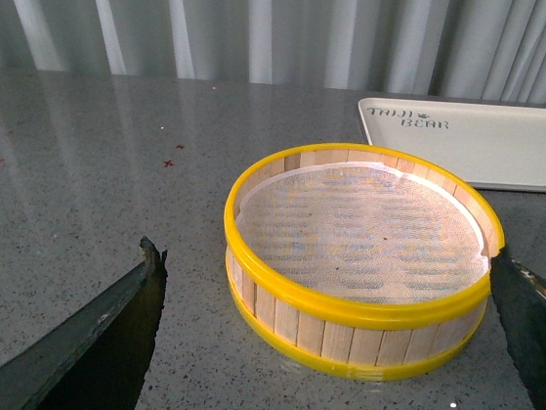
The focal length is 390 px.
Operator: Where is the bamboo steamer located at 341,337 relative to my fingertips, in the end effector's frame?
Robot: right: 2.3 centimeters, then down: 12.7 centimeters, then forward: 8.1 centimeters
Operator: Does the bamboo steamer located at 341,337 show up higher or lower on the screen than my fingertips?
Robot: lower
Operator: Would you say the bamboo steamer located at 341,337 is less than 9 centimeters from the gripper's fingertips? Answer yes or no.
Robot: no
